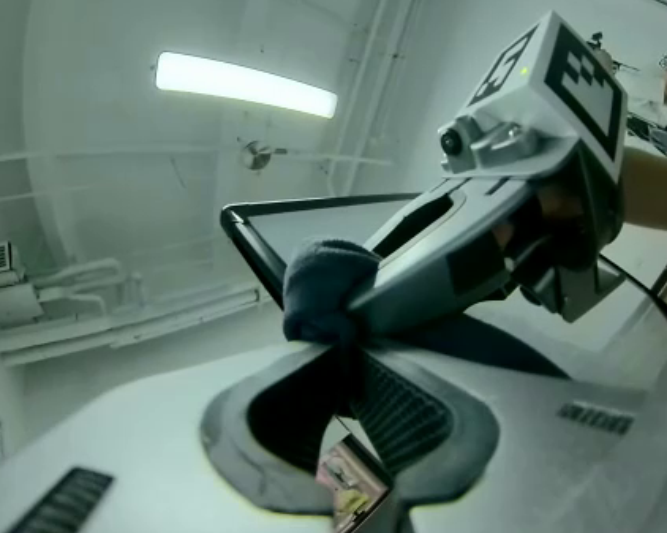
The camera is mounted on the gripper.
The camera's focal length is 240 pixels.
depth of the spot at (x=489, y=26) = 1.24 m.
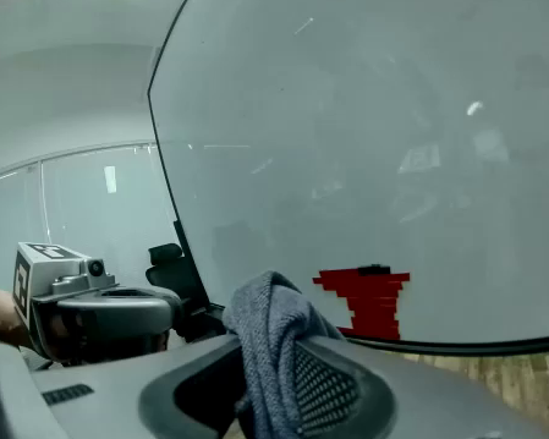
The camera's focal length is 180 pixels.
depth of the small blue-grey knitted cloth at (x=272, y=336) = 0.08 m.
